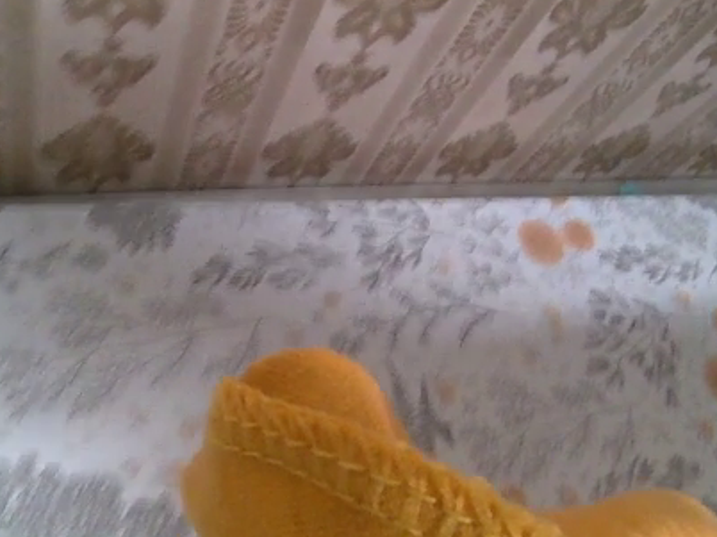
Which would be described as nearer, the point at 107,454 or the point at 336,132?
the point at 107,454

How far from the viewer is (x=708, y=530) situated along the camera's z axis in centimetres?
7.7

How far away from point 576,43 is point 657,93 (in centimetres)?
12.0

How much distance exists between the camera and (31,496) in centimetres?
33.4

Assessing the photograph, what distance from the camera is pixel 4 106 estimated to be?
1.179 feet

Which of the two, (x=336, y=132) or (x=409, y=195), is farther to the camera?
(x=409, y=195)

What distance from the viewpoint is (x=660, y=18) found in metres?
0.464

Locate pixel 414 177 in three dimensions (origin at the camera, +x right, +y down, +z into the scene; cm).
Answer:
(4.3, -7.0, 55.6)

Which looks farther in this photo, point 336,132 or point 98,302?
point 336,132

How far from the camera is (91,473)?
0.351m

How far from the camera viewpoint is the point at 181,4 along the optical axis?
338 millimetres

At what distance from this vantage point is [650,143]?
2.036 ft

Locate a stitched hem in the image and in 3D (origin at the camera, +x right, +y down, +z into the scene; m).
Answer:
(423,505), at (0.006, 0.023, 0.066)

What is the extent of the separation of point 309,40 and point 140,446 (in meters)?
0.242

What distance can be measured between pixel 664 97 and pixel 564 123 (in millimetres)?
77

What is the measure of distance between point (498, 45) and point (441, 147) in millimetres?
101

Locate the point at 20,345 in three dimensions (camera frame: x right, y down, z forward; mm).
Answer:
(-188, 42, 367)

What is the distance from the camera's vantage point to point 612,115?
1.826 feet
